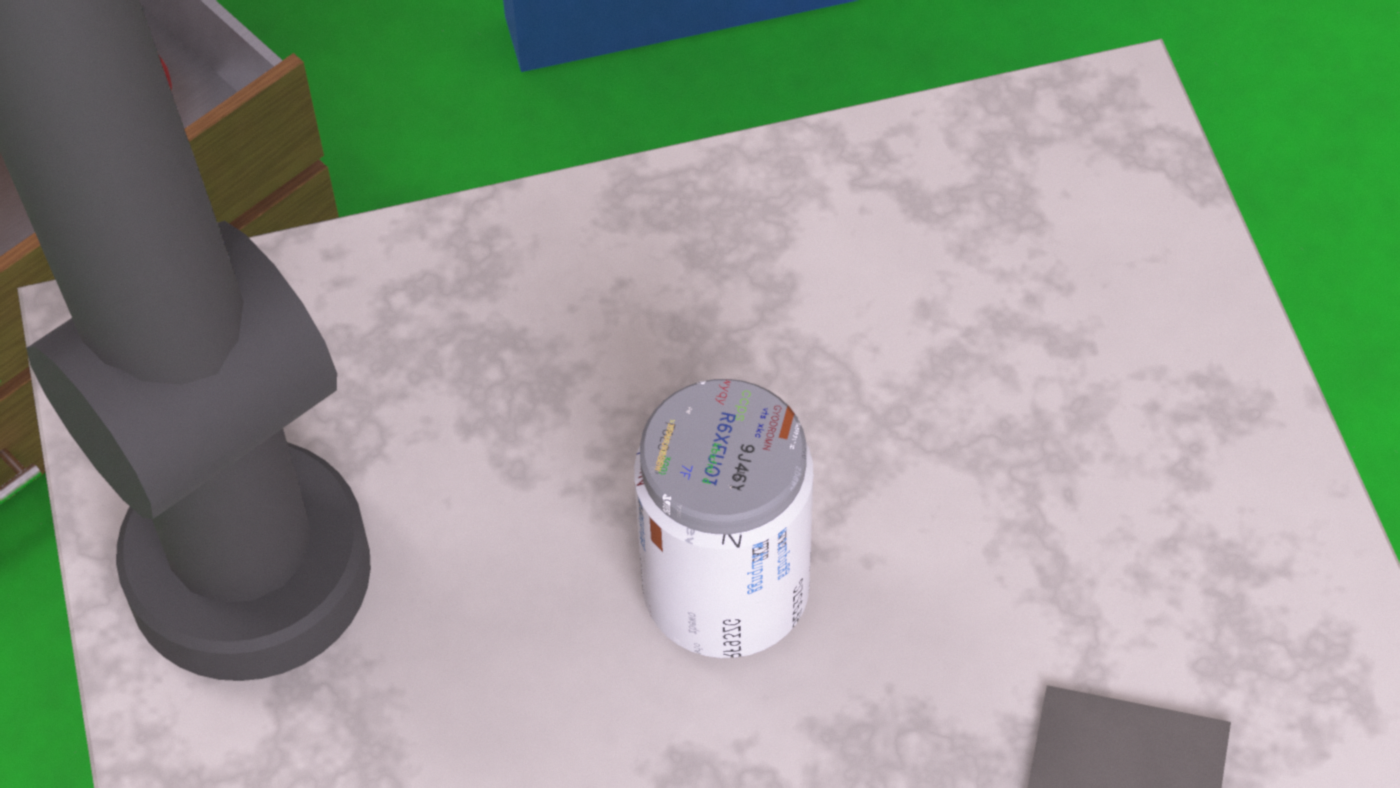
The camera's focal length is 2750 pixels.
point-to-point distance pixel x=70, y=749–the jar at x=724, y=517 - 1.018 metres
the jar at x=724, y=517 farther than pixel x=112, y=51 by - 0.191 metres
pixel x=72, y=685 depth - 2.050 metres
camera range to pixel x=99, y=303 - 1.045 metres
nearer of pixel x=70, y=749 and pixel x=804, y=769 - pixel x=804, y=769
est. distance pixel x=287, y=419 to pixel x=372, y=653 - 0.166 metres
